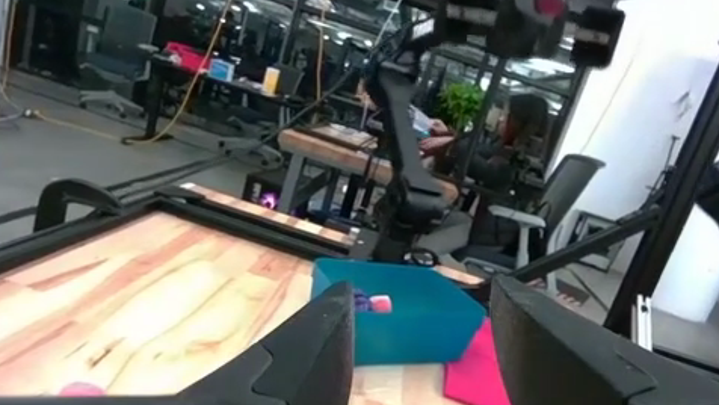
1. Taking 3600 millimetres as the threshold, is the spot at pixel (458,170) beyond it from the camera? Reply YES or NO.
NO
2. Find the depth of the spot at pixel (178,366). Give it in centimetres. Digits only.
41.9
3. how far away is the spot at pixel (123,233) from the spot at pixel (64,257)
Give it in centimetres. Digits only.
10.6
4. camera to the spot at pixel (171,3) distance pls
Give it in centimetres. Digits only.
444.3
